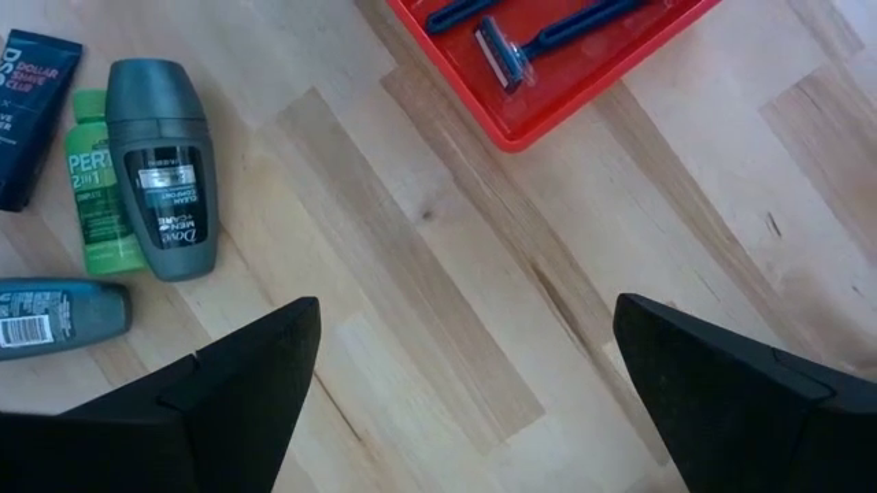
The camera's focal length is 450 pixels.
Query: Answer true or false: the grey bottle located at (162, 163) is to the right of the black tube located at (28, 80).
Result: true
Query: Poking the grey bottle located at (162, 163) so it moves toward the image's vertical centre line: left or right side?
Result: left
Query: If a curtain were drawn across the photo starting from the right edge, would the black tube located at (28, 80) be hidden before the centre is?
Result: no
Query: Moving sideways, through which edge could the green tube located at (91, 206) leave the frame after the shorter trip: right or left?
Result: left
